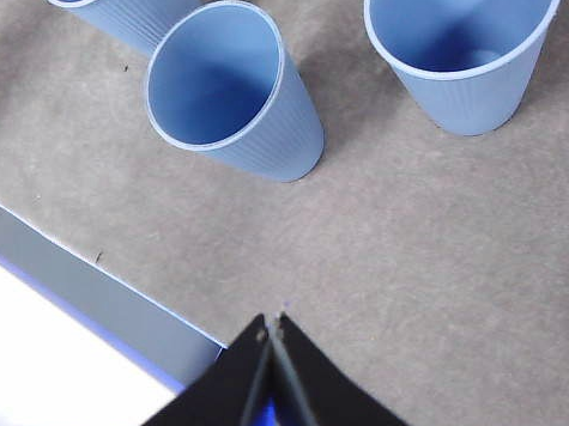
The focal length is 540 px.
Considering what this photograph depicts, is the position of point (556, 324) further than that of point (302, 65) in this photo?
No

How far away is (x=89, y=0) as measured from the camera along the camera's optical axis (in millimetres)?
332

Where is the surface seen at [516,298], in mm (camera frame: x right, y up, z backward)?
(129, -48, -303)

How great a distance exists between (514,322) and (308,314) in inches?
4.71

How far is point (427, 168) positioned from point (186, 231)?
174 millimetres

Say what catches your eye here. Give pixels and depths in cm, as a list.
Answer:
- white box (10, 334): 43.4 cm

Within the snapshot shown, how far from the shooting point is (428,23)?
1.004 feet

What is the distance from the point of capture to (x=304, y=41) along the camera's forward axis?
392mm

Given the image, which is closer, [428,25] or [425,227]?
[428,25]

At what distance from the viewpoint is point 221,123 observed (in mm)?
342

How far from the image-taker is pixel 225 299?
369 millimetres

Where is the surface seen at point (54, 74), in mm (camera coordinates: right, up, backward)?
(-205, 123, -482)

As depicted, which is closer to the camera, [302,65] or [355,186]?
[355,186]

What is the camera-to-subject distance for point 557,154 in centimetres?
31.2

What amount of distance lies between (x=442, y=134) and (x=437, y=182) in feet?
0.102

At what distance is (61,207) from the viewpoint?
0.442 metres

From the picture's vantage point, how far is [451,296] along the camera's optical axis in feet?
1.037

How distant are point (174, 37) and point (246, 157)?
0.076 m
